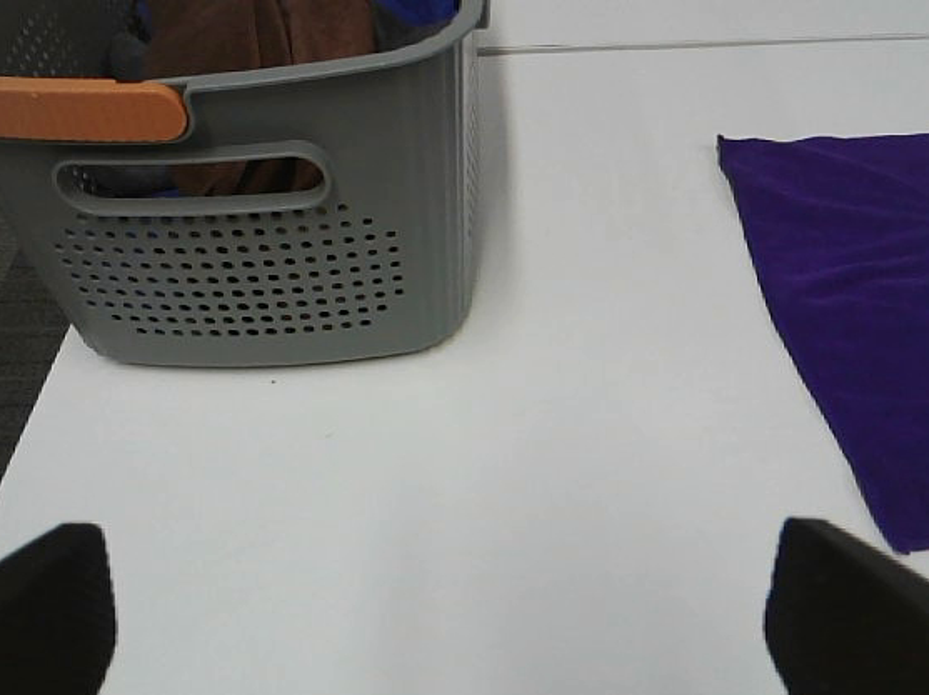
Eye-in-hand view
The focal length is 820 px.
Input: Whether the orange handle @ <54, 110> is to the gripper's right.
Output: No
Input: Given the gripper's current pointing direction, how far ahead of the fingertips is the orange handle @ <54, 110>, in inches? A rough figure will do.
Output: 10
Input: In the tool frame, what's the up-or-down component of the offset to the orange handle @ <54, 110> from the tool axis, in inches? A rough figure will do. Use signs: + is down.
Output: -2
